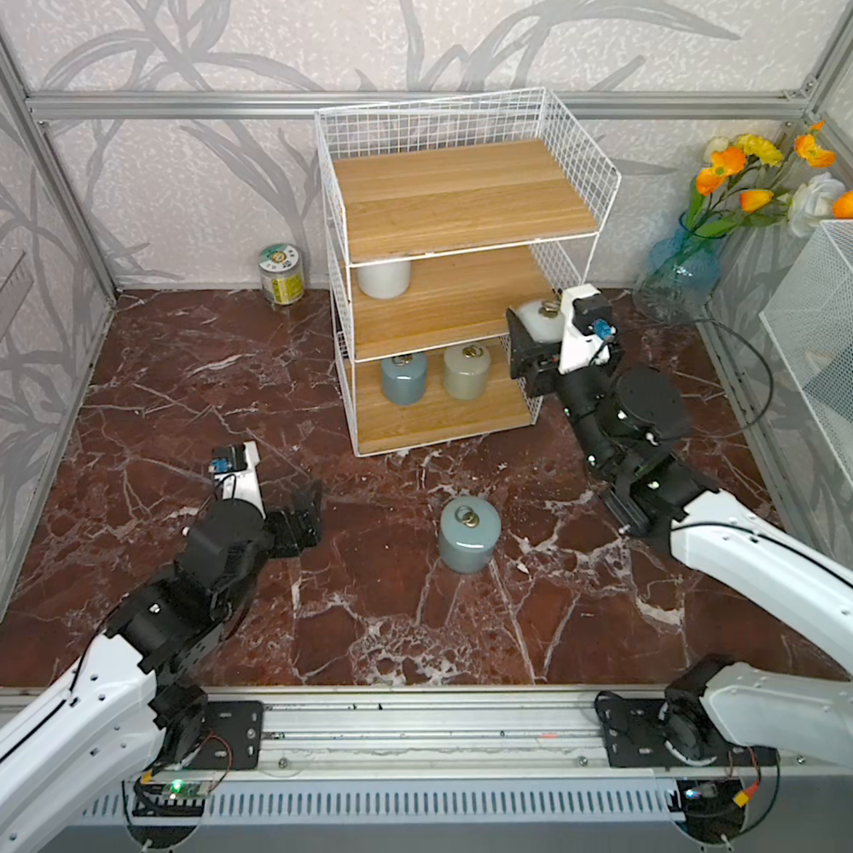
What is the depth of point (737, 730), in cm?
61.9
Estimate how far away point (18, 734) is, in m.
0.481
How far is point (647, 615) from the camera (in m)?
0.846
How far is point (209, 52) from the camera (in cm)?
91.9
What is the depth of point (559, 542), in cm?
90.9
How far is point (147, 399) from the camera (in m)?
1.076
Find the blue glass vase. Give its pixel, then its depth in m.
(676, 287), 1.135 m
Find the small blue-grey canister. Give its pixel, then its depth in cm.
(405, 374), 99.9 cm
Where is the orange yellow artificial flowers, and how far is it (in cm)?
(745, 181), 104.2 cm
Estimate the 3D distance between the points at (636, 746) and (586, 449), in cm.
39.6
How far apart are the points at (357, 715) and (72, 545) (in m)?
0.467
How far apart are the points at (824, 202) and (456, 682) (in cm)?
80.7
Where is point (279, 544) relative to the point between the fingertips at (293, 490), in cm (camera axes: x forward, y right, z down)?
-9.3, -0.4, 4.1
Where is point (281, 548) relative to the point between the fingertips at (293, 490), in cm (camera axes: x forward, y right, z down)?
-9.3, -0.1, 4.6
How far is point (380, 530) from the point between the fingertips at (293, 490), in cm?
17.7
